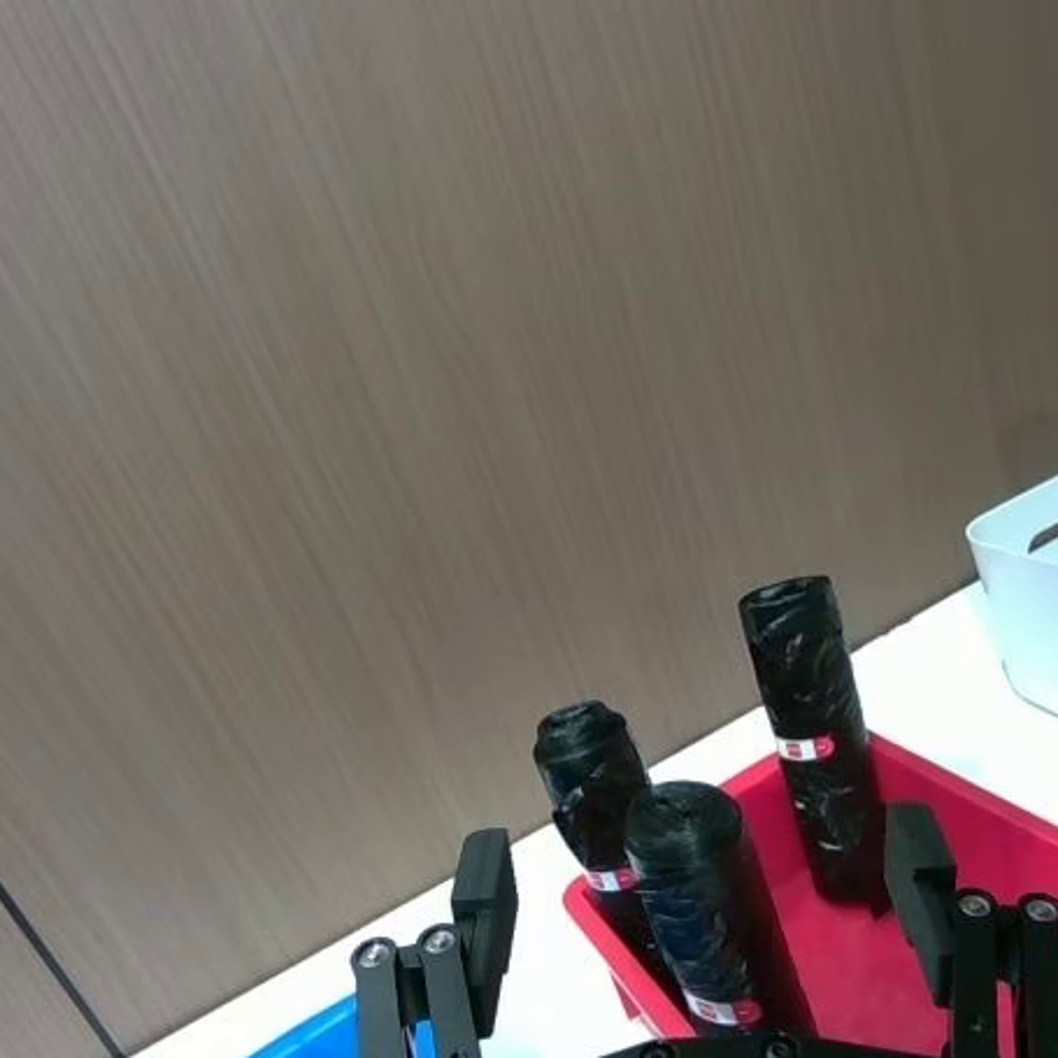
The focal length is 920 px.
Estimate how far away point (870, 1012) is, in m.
0.403
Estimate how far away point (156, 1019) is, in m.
0.518
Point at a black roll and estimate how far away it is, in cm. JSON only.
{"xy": [712, 917], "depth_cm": 29.6}
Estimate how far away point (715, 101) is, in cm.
57.2
